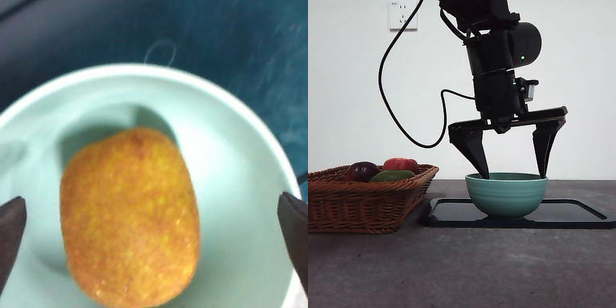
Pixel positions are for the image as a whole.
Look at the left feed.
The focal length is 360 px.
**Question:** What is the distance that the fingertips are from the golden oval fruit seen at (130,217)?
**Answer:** 0.6in from the fingertips.

